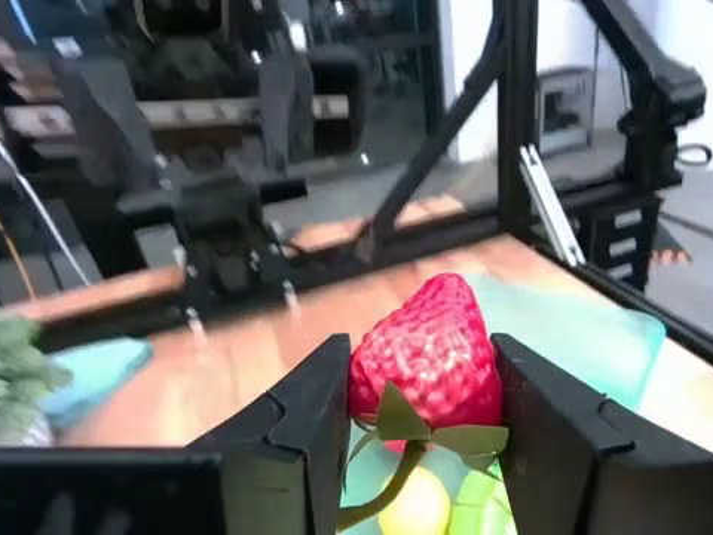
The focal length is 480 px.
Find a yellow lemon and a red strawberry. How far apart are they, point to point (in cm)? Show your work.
Yellow lemon: pixel (418, 511), depth ≈ 26.8 cm
Red strawberry: pixel (427, 349), depth ≈ 8.9 cm
Offset in the image plane ≈ 12.0 cm
Depth offset = 26.8 - 8.9 = 17.9 cm
Straight-line distance = √(offset in the image plane² + depth offset²) = √(12.0² + 17.9²) = 21.6 cm
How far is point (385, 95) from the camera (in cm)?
359.6
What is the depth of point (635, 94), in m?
0.658
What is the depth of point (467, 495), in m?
0.277
